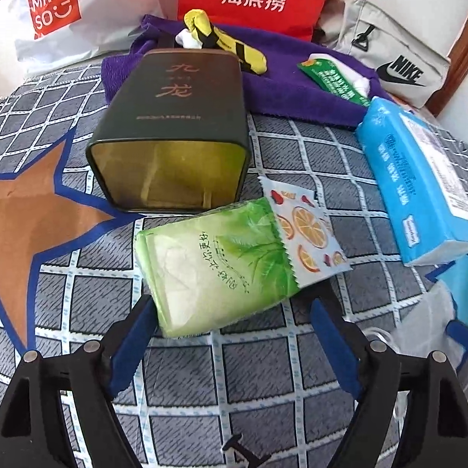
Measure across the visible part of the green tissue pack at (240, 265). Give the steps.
Actual size ≈ 5.6 cm
Endpoints: (216, 209), (261, 311)
Size in pixels = √((261 − 216)² + (311 − 209)²) = 111 px
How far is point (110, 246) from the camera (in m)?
0.128
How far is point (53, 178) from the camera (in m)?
0.139
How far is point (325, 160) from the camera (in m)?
0.192
